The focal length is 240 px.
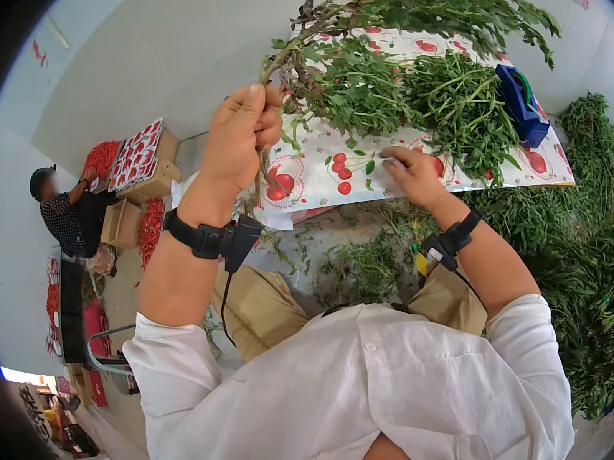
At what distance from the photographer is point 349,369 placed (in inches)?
7.97

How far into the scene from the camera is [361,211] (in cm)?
93.4

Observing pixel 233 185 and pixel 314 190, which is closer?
pixel 233 185

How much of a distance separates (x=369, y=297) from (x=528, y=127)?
74.9 centimetres

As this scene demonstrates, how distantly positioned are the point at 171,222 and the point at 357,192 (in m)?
0.317

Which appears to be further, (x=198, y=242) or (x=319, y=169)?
(x=319, y=169)

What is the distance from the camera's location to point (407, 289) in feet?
2.612

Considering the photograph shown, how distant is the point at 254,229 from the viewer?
11.17 inches

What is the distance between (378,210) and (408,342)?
750 millimetres

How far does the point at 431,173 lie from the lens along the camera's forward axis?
0.304m

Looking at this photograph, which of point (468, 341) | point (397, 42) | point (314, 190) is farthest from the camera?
point (397, 42)

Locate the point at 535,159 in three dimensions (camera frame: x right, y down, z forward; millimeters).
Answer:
(520, -167, 325)

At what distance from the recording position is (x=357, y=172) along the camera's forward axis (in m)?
0.428

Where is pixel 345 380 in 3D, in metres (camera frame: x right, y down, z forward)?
(0.033, 0.146, 0.191)

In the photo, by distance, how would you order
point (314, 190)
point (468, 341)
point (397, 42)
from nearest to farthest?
point (468, 341) < point (314, 190) < point (397, 42)

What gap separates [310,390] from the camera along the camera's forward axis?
0.186 m

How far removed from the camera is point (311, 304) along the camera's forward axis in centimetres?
89.9

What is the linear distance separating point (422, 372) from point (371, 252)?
70.7cm

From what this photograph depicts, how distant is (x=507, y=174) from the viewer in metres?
0.351

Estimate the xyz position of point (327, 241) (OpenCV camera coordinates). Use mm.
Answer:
(80, 45, 938)

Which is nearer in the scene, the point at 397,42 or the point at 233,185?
the point at 233,185

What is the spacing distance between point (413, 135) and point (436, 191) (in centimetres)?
19.0

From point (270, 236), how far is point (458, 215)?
0.810 meters
